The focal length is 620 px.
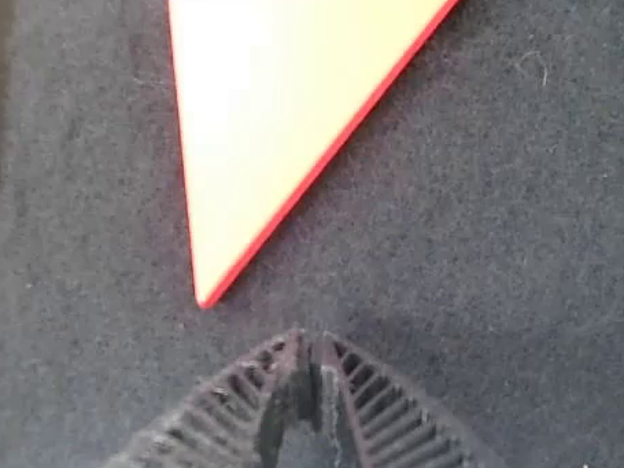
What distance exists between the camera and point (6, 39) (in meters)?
0.149

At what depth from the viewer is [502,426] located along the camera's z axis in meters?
0.133

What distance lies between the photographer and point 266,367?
117mm

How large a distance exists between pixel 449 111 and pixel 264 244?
51 mm

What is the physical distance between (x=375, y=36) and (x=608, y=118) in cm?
5.5

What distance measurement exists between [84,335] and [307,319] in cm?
5.0

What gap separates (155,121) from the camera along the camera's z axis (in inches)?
5.69

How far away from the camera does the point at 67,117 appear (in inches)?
5.77

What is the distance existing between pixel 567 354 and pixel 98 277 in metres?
0.105

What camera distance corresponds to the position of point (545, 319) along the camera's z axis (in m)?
0.134

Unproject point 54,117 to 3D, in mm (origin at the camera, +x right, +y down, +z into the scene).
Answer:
(-58, -26, 147)

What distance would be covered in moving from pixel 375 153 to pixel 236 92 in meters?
0.033

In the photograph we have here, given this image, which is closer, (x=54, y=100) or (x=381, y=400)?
(x=381, y=400)

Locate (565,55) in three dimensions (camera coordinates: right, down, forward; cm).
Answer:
(5.6, -4.0, 13.7)

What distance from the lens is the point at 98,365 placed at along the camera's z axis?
0.142 meters

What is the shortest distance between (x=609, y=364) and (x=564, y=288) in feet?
0.062

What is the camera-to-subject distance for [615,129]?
0.445 feet

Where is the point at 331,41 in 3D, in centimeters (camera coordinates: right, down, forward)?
(0.4, -4.1, 13.4)

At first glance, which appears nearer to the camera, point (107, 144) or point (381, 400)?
point (381, 400)

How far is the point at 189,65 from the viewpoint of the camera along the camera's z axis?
0.448 ft

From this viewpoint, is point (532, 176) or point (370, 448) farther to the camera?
point (532, 176)
